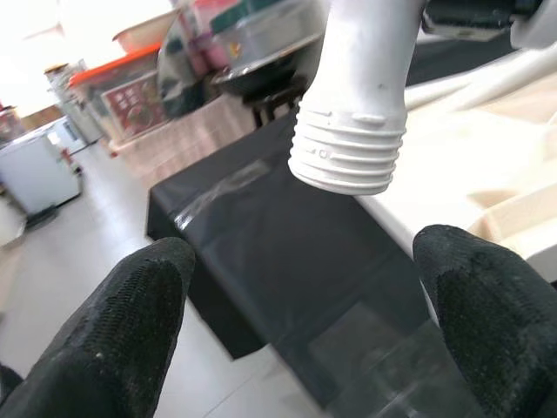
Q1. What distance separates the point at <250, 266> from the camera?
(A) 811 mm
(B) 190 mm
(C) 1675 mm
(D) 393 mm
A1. D

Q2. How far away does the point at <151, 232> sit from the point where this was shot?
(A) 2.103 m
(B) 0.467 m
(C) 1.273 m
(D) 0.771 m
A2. D

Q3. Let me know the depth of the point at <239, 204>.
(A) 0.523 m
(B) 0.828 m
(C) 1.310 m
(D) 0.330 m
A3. A

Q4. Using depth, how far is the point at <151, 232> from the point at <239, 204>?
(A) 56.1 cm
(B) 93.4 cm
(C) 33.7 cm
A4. C

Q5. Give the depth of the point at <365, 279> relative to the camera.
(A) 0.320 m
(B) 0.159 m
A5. A

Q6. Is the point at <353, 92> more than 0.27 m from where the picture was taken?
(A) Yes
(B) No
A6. B

